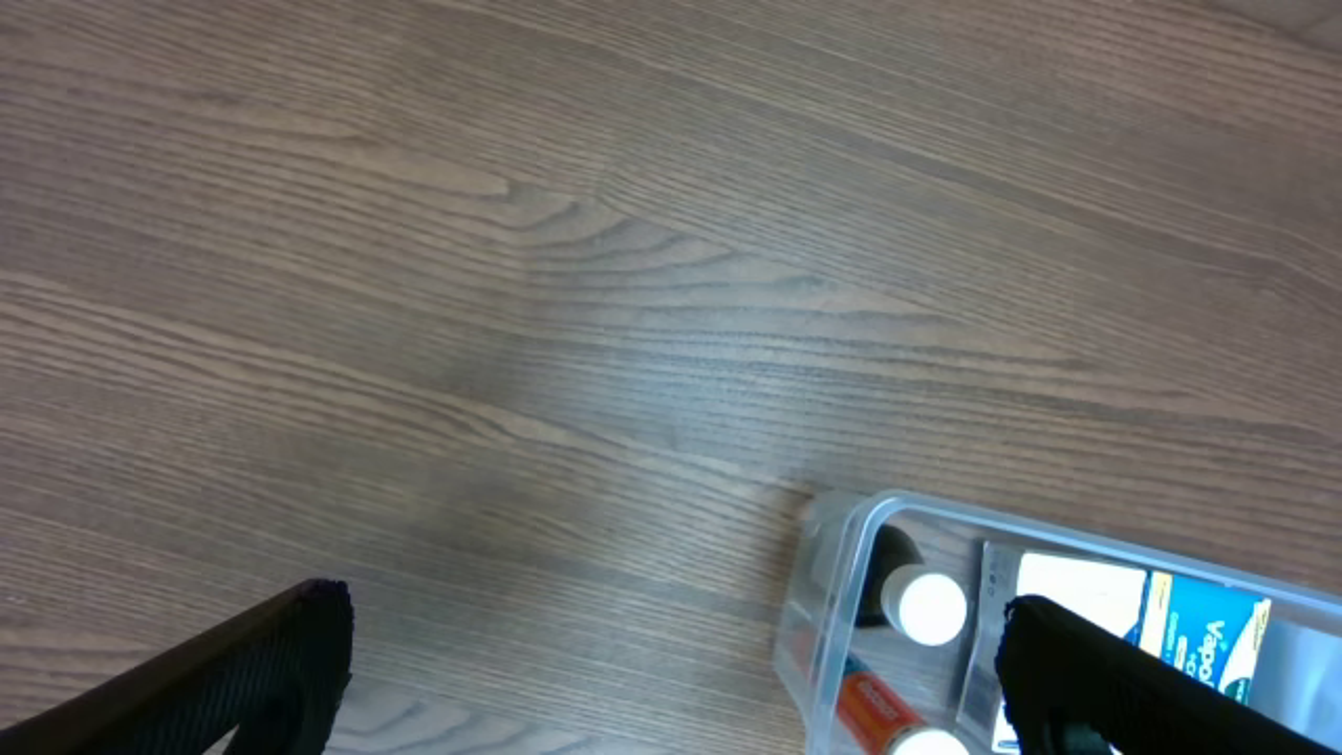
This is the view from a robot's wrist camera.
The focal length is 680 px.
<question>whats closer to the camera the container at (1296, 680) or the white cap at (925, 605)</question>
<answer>The white cap.</answer>
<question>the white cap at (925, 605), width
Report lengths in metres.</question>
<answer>0.034m.</answer>
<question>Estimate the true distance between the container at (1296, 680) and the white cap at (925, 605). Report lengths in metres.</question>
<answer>0.282m.</answer>
